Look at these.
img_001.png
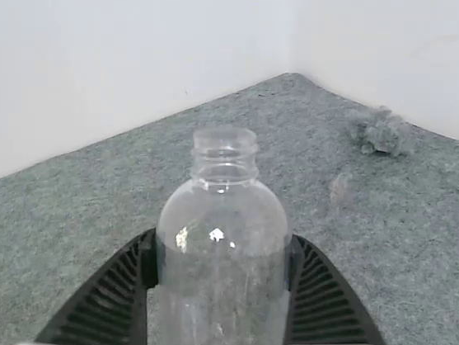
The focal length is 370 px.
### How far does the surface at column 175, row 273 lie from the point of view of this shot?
about 11.5 cm

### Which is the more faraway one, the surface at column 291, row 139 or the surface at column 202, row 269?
the surface at column 291, row 139

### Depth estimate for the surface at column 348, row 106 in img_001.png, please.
about 51.6 cm

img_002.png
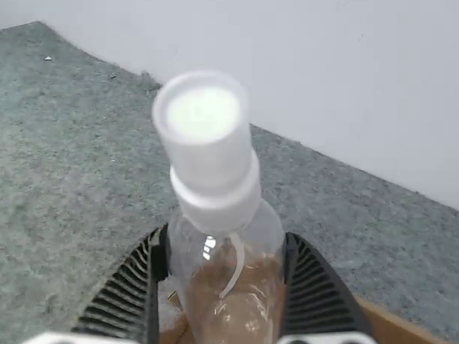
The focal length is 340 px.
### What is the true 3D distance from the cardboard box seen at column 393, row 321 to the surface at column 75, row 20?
about 52.4 cm

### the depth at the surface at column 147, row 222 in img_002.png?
about 27.8 cm

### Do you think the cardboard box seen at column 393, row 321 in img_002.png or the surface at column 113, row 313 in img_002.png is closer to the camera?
the surface at column 113, row 313 in img_002.png

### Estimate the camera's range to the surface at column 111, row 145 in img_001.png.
about 48.8 cm

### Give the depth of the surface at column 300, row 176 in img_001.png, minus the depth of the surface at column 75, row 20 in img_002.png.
-8.3 cm

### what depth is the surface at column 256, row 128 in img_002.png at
about 39.8 cm

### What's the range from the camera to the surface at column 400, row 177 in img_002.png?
about 32.8 cm

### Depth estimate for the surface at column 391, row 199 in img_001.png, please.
about 36.1 cm

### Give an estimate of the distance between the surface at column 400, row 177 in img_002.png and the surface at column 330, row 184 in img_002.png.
about 6.7 cm

